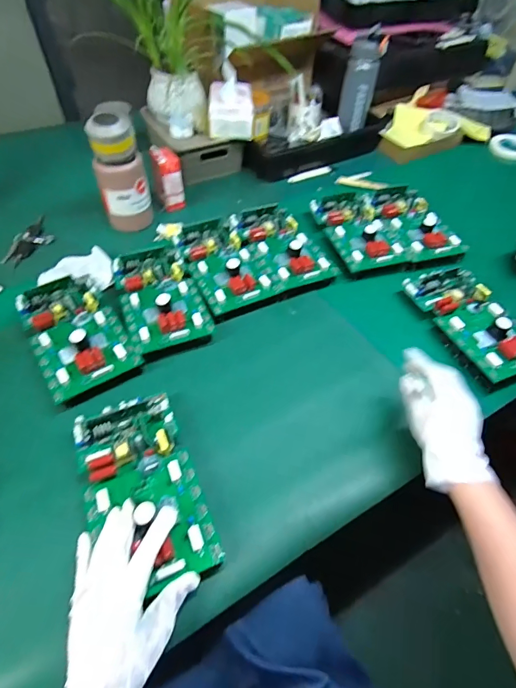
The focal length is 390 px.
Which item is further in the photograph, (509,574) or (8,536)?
(8,536)

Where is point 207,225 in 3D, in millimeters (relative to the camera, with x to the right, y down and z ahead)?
(-95, -224, 737)

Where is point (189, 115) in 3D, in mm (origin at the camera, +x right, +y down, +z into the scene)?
(-149, -499, 851)

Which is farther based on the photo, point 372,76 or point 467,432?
point 372,76

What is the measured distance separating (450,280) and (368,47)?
587 millimetres

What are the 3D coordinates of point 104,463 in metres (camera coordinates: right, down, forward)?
(-0.181, 0.141, 0.458)

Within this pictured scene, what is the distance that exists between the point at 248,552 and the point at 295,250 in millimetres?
474

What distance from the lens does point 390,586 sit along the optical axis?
0.952m

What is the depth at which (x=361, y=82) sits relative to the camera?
2.976ft

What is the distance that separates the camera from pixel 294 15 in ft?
3.244

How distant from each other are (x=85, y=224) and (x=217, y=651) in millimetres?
766

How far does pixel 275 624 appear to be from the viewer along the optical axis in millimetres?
461

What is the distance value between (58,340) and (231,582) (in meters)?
0.406

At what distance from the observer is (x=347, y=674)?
0.450m

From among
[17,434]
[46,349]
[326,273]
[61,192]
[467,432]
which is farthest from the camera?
[61,192]

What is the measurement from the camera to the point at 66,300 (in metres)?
0.613

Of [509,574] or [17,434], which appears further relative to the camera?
[17,434]

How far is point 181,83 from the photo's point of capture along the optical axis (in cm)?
84.7

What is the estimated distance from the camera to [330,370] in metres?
0.588

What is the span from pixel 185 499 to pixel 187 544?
0.157 feet

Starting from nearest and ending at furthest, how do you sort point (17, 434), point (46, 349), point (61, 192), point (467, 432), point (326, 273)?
point (467, 432) → point (17, 434) → point (46, 349) → point (326, 273) → point (61, 192)

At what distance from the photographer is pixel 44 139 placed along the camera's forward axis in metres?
0.994

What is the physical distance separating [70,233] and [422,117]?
934mm
